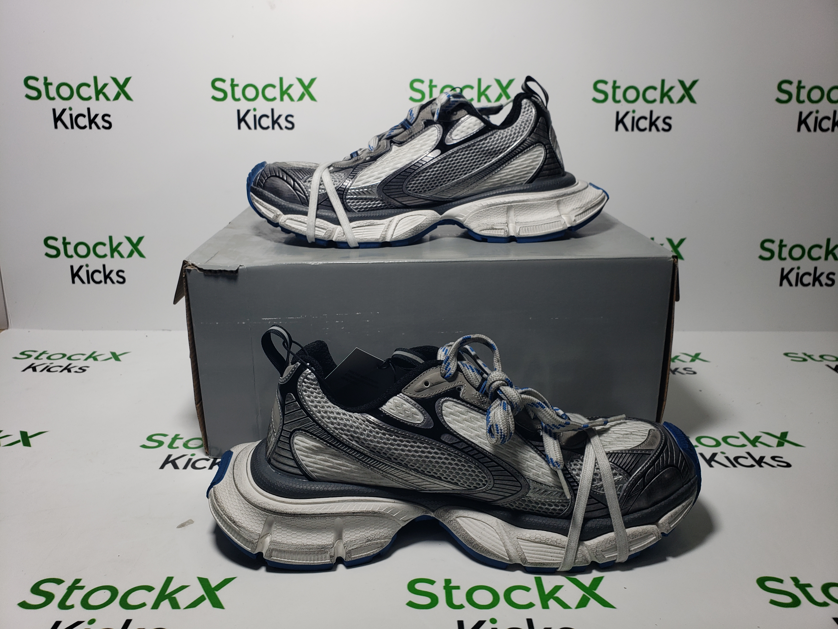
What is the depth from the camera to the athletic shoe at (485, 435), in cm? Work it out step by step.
Opposite edges: (223, 456), (702, 477)
Actual size across the view ≈ 32.8 cm
Apparent size = √((702 − 223)² + (477 − 456)²) = 479 px
Focal length ≈ 630 px
Distance = focal length × actual size ÷ apparent size = 630 × 32.8 ÷ 479 = 43.1 cm
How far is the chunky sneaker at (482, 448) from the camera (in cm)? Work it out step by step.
Opposite edges: (222, 454), (699, 475)
Actual size across the view ≈ 32.7 cm
Apparent size = √((699 − 222)² + (475 − 454)²) = 477 px
Distance = focal length × actual size ÷ apparent size = 630 × 32.7 ÷ 477 = 43.2 cm
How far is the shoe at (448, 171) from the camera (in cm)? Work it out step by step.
Opposite edges: (250, 205), (558, 142)
Actual size across the view ≈ 28.2 cm
Apparent size = √((558 − 250)² + (205 − 142)²) = 314 px
Distance = focal length × actual size ÷ apparent size = 630 × 28.2 ÷ 314 = 56.6 cm
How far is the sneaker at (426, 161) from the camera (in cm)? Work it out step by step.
Opposite edges: (257, 213), (561, 154)
Actual size across the view ≈ 27.8 cm
Apparent size = √((561 − 257)² + (213 − 154)²) = 310 px
Distance = focal length × actual size ÷ apparent size = 630 × 27.8 ÷ 310 = 56.5 cm
